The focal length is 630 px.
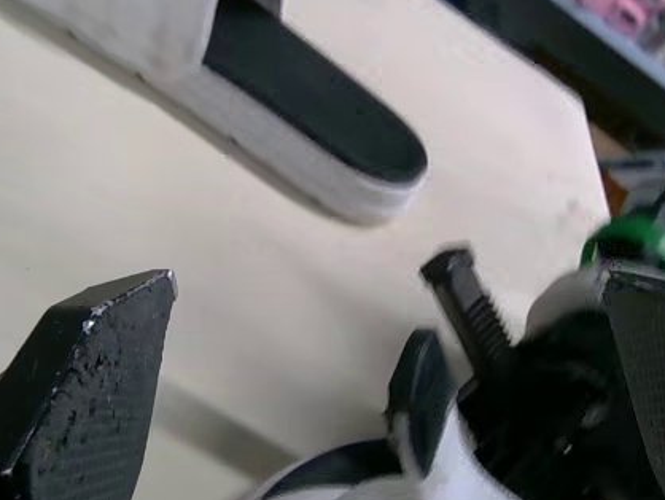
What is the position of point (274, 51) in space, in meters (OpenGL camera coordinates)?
(-0.028, 0.094, -0.296)

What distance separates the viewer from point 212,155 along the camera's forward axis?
0.271m

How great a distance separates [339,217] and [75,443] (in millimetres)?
227

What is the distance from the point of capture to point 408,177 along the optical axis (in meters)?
0.287

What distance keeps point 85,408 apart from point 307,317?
6.80 inches

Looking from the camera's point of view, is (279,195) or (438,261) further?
(279,195)

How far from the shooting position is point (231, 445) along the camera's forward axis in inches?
7.45

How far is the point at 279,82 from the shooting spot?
10.99 inches

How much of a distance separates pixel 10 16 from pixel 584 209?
38.3 cm

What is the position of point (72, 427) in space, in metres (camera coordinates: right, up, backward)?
(-0.028, -0.019, -0.066)

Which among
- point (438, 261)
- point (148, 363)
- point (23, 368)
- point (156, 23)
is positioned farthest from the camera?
point (156, 23)

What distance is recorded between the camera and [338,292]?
258 millimetres

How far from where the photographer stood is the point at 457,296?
0.160 m

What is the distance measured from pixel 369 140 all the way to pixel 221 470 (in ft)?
0.538

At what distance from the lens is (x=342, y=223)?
28.8 centimetres

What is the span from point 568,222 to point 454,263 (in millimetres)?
297

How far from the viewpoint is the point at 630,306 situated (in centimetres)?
9.5

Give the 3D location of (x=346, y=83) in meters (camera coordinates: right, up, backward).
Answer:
(0.007, 0.083, -0.312)

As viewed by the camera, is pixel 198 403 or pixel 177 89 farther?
pixel 177 89

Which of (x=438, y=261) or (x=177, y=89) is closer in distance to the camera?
(x=438, y=261)

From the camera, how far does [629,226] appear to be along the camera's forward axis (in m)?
0.184

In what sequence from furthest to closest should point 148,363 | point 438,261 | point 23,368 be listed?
point 438,261, point 148,363, point 23,368

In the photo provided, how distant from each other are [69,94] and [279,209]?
0.098m
